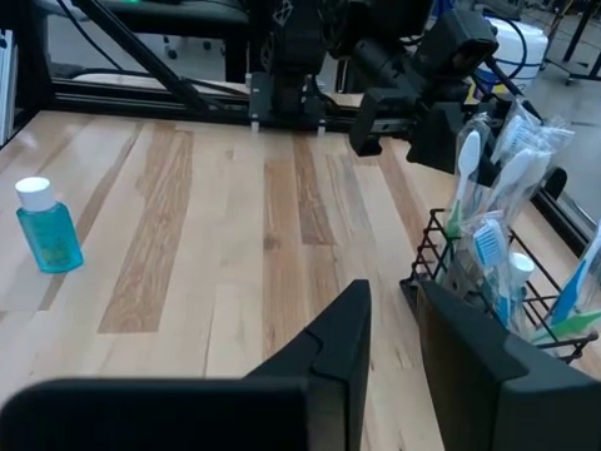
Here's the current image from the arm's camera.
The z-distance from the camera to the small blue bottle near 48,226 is 34.3 cm.
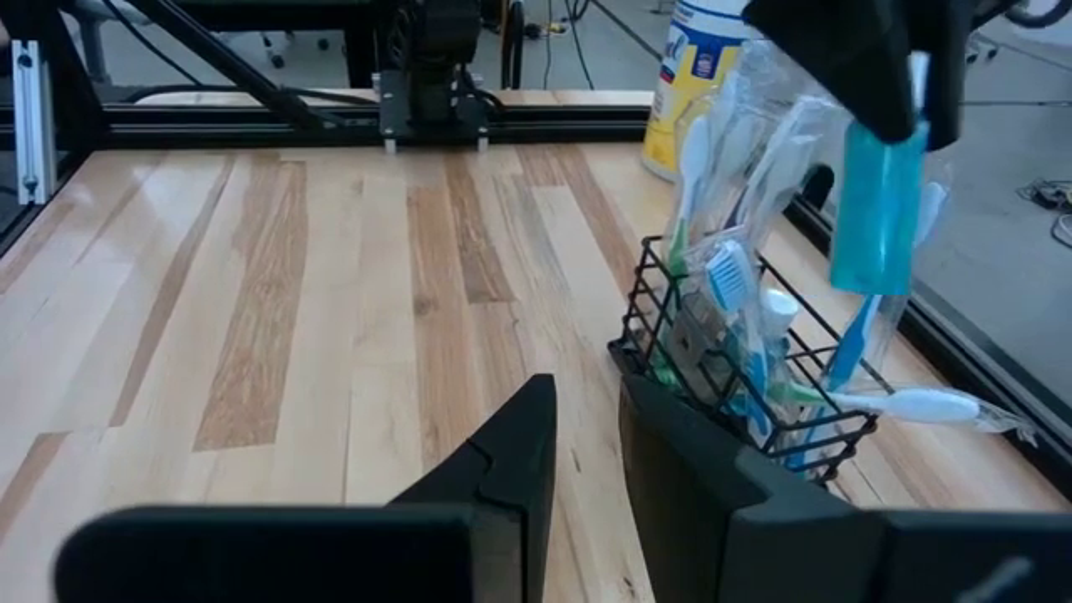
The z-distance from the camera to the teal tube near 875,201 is 20.3 cm.
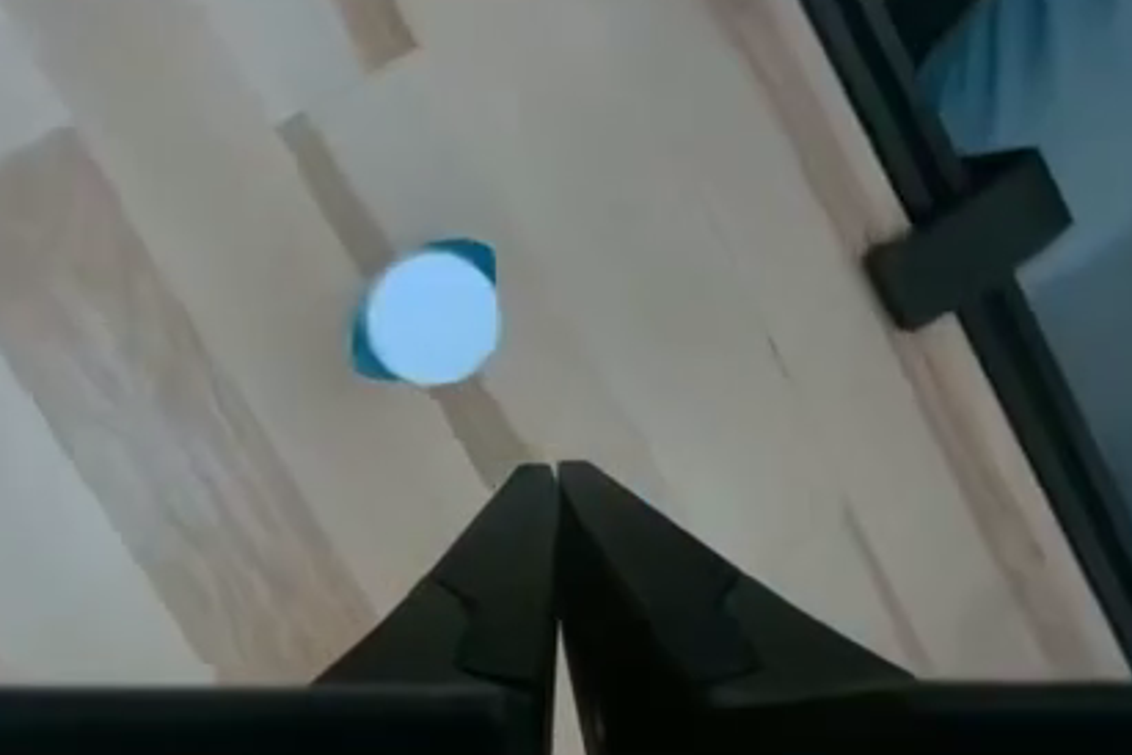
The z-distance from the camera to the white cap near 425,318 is 15.1 cm.
